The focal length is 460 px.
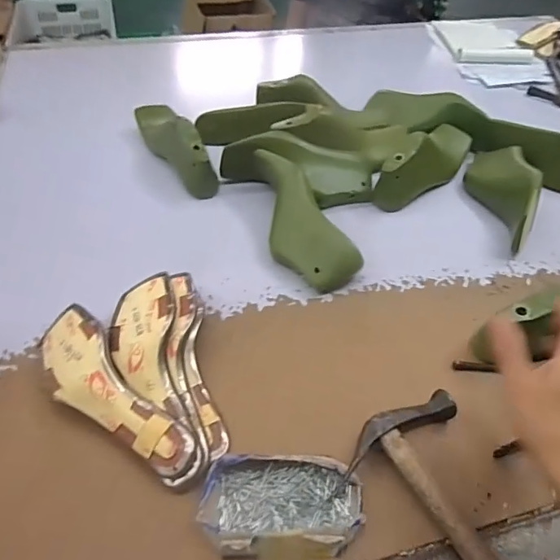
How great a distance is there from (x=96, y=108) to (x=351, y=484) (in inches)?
32.95

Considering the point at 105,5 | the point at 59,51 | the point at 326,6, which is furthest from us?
the point at 105,5

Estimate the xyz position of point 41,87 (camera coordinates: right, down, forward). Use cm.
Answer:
(-45.7, -36.8, 87.2)

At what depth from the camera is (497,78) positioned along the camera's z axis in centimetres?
101.2

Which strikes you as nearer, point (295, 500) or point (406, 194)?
point (295, 500)

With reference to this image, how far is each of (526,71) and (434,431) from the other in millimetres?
948

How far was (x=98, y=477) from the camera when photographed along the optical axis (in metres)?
0.409

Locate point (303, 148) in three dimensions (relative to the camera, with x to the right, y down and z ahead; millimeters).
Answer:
(33, -189, 654)

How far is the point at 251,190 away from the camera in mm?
710

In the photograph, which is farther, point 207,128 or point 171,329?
point 207,128

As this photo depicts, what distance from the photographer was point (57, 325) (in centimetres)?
49.6

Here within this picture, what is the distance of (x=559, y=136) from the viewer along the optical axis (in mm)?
710

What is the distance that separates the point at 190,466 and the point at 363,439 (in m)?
0.159

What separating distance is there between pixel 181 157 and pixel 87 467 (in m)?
0.432

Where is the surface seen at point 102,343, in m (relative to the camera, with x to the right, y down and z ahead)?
(-0.178, 0.063, 0.455)

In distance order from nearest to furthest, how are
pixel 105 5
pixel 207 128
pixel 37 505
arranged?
1. pixel 37 505
2. pixel 207 128
3. pixel 105 5

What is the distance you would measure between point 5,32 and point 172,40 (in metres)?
1.518

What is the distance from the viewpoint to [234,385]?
499mm

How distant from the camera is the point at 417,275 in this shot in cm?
60.4

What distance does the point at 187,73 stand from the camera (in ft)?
3.320

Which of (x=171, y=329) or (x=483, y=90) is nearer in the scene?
(x=171, y=329)

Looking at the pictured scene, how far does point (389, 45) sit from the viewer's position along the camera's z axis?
44.76 inches

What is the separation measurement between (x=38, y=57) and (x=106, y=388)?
0.794 metres
